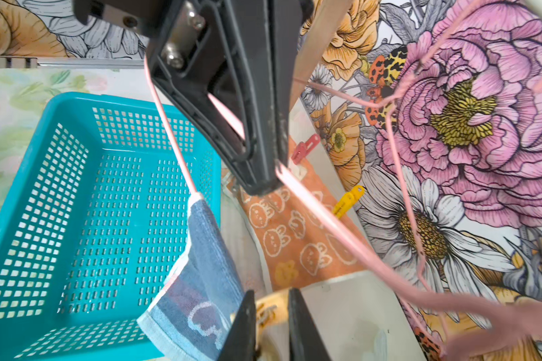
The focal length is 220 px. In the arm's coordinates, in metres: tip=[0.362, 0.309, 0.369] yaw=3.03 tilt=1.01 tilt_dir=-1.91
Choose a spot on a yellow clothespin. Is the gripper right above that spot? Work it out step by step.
Yellow clothespin: at (349, 198)
Spot straight below the gripper: (273, 298)
Error right in the image ≈ 0.124 m
Error up in the image ≈ 0.096 m
Image right, in the arm's axes = (cos(yaw), sin(yaw)) = (cos(3.03), sin(3.03)) = (-0.994, 0.111)
Image up, in the arm's axes = (-sin(yaw), cos(yaw)) = (-0.111, -0.994)
Move = error right × image right + error up × image up = 0.124 × (-0.994, 0.111) + 0.096 × (-0.111, -0.994) = (-0.134, -0.082) m
New position = tip + move = (0.362, 0.309) + (-0.134, -0.082) = (0.228, 0.227) m
Distance to move = √((-0.134)² + (-0.082)²) = 0.157 m
Lined up (within 0.02 m)? 0.157 ≥ 0.02, so no
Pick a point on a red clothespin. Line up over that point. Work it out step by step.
Red clothespin: at (303, 148)
Spot straight below the gripper: (273, 298)
Error right in the image ≈ 0.073 m
Error up in the image ≈ 0.153 m
Image right, in the arm's axes = (cos(yaw), sin(yaw)) = (cos(3.03), sin(3.03)) = (-0.994, 0.111)
Image up, in the arm's axes = (-sin(yaw), cos(yaw)) = (-0.111, -0.994)
Move = error right × image right + error up × image up = 0.073 × (-0.994, 0.111) + 0.153 × (-0.111, -0.994) = (-0.090, -0.144) m
New position = tip + move = (0.362, 0.309) + (-0.090, -0.144) = (0.272, 0.165) m
Distance to move = √((-0.090)² + (-0.144)²) = 0.170 m
Lined up already (within 0.02 m)? 0.170 ≥ 0.02, so no
